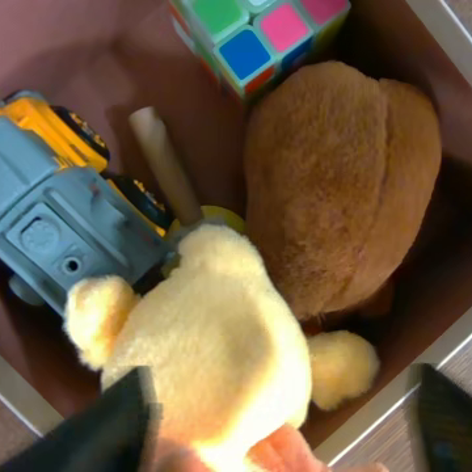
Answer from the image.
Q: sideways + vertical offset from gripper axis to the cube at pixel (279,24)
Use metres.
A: left: 0.002 metres, up: 0.074 metres
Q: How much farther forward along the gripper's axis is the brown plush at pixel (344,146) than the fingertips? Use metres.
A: ~0.077 metres
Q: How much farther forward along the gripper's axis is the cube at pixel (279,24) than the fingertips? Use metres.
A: ~0.118 metres
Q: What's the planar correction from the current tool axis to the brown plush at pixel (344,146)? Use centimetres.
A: right: 2.1 centimetres, up: 3.5 centimetres
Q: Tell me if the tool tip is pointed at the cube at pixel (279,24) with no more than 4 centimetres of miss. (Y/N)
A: N
